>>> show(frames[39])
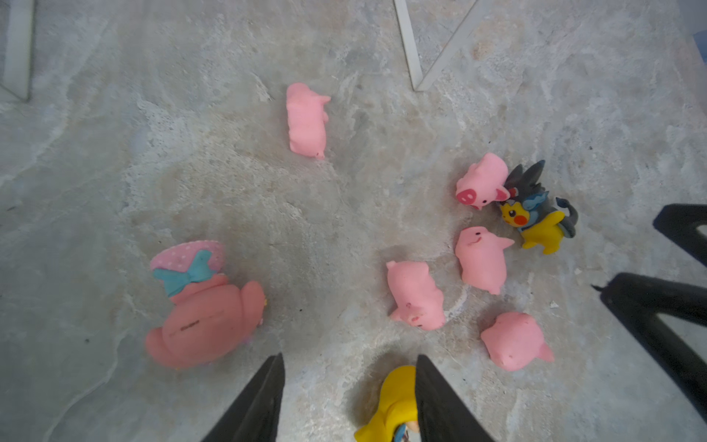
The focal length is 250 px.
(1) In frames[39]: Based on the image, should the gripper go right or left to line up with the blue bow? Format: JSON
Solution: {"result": "left"}
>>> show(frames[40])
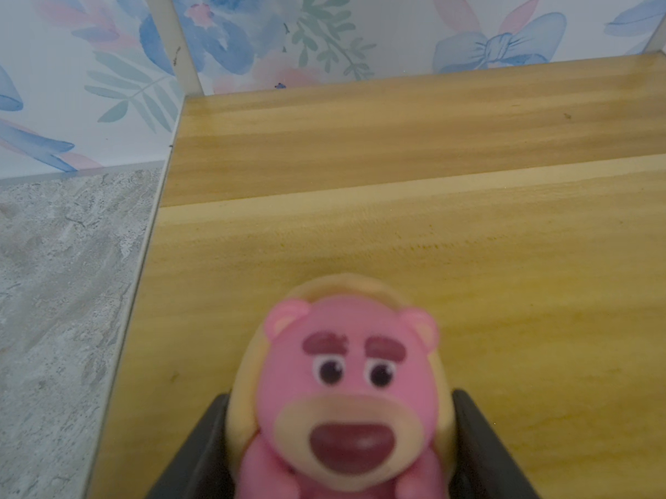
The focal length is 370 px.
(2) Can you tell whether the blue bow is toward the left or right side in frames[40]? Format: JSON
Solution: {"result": "right"}
